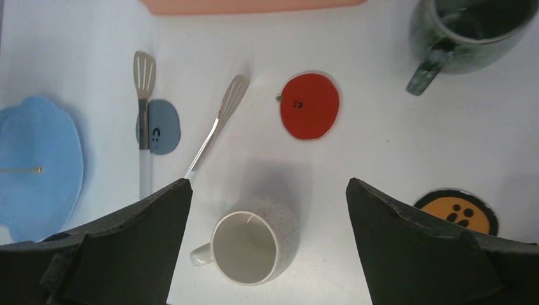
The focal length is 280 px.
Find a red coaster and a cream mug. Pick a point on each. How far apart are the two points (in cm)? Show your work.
Red coaster: pixel (309, 98), depth ≈ 35.2 cm
Cream mug: pixel (252, 248), depth ≈ 35.0 cm
Gap in the image plane ≈ 20.6 cm
Depth gap = 35.2 - 35.0 = 0.2 cm
Straight-line distance = √(gap in the image plane² + depth gap²) = √(20.6² + 0.2²) = 20.6 cm
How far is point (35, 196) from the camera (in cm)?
50.5
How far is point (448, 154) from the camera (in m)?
0.304
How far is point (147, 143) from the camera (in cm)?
42.5
